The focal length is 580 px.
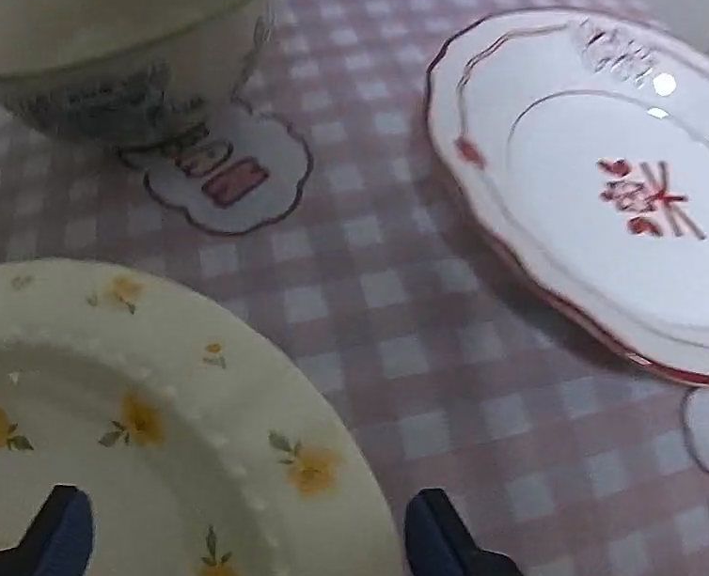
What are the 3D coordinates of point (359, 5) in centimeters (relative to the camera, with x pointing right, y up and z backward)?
(0.8, 14.6, -27.5)

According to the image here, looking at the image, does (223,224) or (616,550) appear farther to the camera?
(223,224)

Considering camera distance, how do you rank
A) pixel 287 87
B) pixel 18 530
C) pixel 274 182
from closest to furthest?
1. pixel 18 530
2. pixel 274 182
3. pixel 287 87

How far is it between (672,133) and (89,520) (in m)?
0.249

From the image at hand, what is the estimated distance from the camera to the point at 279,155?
0.687ft

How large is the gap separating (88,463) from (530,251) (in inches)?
4.99

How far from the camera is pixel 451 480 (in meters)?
0.144

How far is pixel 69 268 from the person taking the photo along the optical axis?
5.56 inches

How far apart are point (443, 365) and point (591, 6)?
0.253m

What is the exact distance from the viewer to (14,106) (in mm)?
154

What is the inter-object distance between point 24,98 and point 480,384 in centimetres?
15.9

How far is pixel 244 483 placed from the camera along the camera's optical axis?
113mm

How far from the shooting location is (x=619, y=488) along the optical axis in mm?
143

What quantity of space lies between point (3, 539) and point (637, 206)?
0.231 meters

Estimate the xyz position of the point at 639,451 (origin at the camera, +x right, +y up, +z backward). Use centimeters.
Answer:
(8.4, -4.4, -14.9)

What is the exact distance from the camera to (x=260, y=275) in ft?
0.590

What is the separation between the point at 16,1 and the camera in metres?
0.185

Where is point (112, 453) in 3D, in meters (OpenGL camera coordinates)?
(-0.060, -0.041, -0.131)

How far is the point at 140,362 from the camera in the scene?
127mm

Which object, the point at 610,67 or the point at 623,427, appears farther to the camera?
the point at 610,67

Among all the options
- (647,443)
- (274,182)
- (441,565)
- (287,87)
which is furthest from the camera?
(287,87)

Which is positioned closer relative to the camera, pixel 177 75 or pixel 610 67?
pixel 177 75
